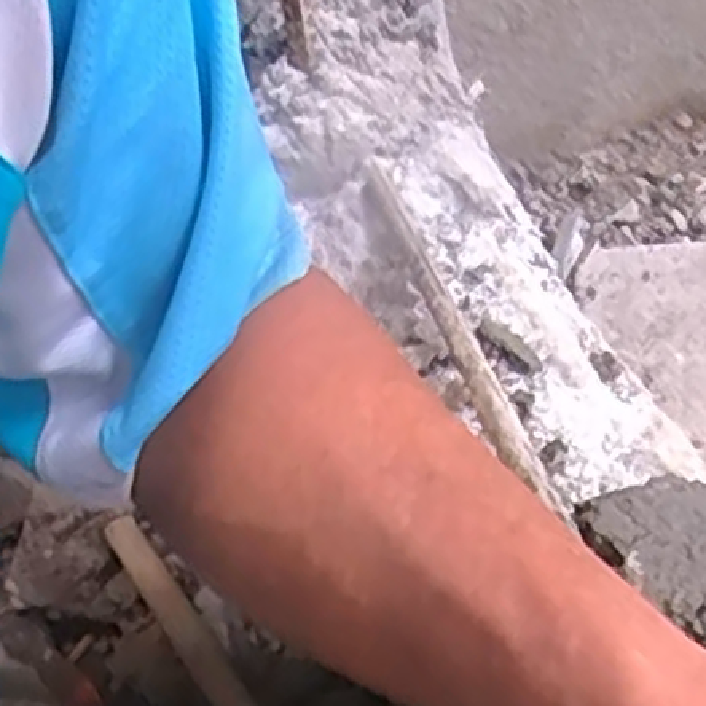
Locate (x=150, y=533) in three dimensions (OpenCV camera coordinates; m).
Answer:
(-0.150, 0.133, 0.776)

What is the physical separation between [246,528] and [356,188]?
198mm

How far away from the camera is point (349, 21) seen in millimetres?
473

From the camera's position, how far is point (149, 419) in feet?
1.010

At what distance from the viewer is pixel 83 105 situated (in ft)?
0.780

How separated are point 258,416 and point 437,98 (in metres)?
0.249

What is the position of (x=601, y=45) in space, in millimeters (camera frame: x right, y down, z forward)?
(272, -337, 1102)

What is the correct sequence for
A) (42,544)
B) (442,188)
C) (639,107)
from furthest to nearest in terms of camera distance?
1. (639,107)
2. (42,544)
3. (442,188)

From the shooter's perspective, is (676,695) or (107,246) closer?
(676,695)

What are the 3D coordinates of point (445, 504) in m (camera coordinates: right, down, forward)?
(0.025, 0.041, 0.280)

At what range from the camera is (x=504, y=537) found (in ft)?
0.880

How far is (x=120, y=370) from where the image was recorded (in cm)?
32.8

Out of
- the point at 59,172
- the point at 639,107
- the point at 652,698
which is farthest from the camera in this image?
the point at 639,107

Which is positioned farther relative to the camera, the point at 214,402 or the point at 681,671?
the point at 214,402

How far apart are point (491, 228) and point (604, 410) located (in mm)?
106

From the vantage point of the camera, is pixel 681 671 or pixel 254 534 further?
pixel 254 534

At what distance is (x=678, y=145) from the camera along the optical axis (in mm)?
1142

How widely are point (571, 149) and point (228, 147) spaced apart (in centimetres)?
92.6

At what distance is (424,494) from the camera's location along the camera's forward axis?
0.283 m

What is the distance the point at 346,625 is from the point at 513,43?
89.3 centimetres

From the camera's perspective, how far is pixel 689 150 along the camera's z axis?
1.141 metres

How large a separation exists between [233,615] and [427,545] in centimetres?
49.6

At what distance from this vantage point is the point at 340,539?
0.926 feet
